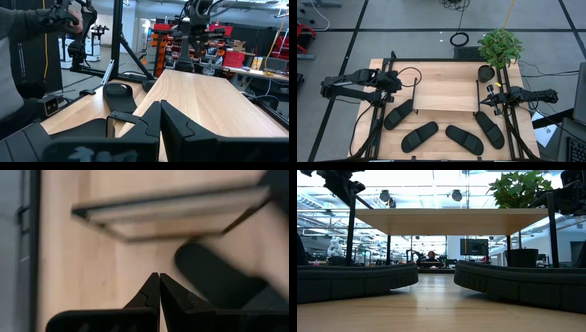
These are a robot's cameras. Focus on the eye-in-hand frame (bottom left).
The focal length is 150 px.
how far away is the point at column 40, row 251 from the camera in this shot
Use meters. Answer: Close to 0.369 meters.
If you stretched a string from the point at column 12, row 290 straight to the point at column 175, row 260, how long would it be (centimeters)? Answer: Straight line: 43.3 centimeters.
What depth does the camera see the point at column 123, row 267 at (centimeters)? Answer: 32.0 centimeters, roughly.
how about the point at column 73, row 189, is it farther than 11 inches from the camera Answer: yes
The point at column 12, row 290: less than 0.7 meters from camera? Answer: yes
